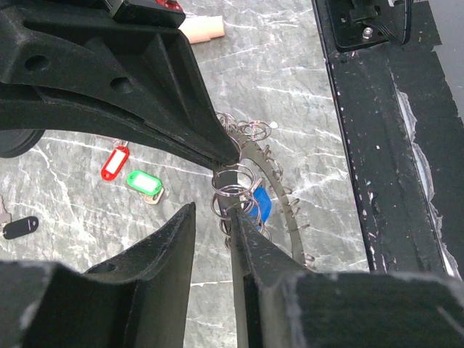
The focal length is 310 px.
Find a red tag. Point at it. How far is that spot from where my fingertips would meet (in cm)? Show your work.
Where the fingertips would meet: at (213, 212), depth ≈ 14.9 cm
Red tag: at (119, 156), depth ≈ 40.3 cm
Forward = object depth − fingertip depth = 40.3 − 14.9 = 25.4 cm
Right of the fingertips ≈ -13.2 cm
Down from the fingertips ≈ -4.3 cm
Straight-line distance = √(forward² + right² + down²) = √(25.4² + (-13.2)² + (-4.3)²) = 28.9 cm
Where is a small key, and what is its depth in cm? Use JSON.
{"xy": [3, 219], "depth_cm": 41.6}
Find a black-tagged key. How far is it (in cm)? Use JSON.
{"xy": [20, 228], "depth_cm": 40.3}
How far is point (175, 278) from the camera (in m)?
0.096
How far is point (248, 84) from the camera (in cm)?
39.8
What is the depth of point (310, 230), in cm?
32.6
